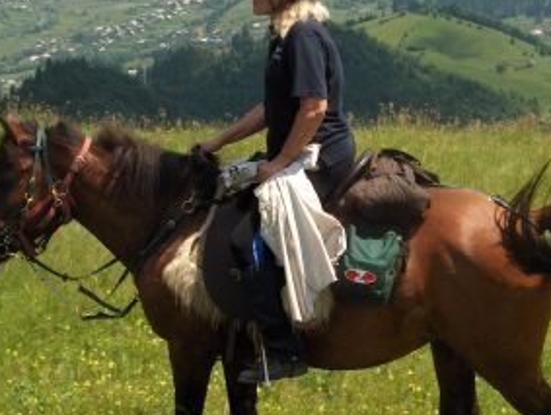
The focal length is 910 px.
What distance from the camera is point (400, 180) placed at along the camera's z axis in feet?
21.4

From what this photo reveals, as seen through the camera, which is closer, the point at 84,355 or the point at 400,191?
the point at 400,191

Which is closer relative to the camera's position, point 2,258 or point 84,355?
point 2,258

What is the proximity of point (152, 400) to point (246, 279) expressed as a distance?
8.79 feet

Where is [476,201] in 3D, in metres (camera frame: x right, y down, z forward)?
(1.42, -0.05, 6.57)

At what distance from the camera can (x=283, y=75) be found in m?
6.27

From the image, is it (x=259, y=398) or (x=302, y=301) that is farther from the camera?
(x=259, y=398)

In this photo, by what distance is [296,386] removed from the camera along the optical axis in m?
9.27

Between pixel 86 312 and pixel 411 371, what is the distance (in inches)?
152

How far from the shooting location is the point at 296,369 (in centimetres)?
655

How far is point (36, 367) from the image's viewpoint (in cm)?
935

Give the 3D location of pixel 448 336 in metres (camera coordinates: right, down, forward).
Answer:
(1.18, 0.86, 6.43)

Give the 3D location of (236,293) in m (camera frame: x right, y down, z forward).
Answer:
(-0.28, 0.59, 6.56)

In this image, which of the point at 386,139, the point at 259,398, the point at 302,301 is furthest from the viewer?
the point at 386,139

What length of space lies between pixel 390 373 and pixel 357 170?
11.7 ft

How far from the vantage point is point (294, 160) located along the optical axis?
640 cm

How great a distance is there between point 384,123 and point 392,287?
14121 mm

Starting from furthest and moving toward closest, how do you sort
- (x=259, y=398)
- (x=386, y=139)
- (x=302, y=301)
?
(x=386, y=139) → (x=259, y=398) → (x=302, y=301)

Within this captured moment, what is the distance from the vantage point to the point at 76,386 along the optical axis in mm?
8742

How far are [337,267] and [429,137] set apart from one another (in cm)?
1248

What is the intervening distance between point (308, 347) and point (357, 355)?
35cm

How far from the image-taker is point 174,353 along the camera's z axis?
6960 millimetres

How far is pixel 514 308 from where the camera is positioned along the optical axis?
6226 millimetres
